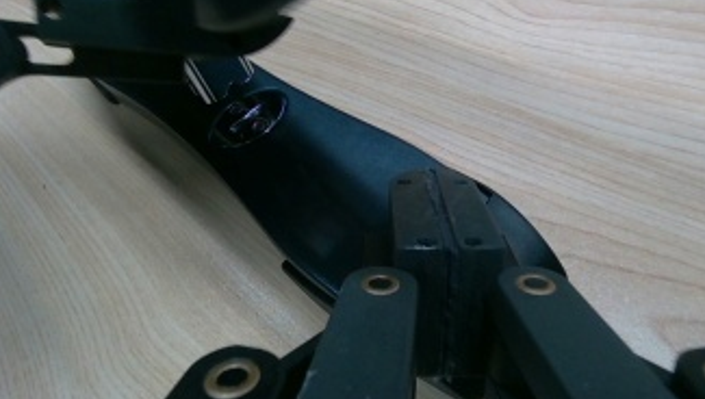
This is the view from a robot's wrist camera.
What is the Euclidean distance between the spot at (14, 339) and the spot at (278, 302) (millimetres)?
~83 millimetres
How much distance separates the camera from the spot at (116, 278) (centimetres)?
~15.3 centimetres
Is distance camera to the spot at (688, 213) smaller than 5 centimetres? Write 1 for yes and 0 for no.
0
